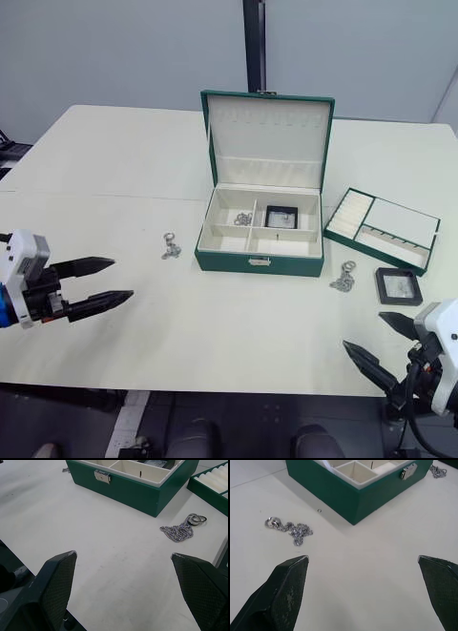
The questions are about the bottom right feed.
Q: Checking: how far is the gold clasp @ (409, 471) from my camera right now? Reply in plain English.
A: The distance between the lens and the gold clasp @ (409, 471) is 22.9 cm.
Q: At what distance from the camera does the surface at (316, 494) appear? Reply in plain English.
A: The estimated depth of the surface at (316, 494) from the camera is 24.7 cm.
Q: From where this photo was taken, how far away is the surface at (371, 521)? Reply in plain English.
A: Seen from the camera, the surface at (371, 521) lies at a depth of 23.3 cm.
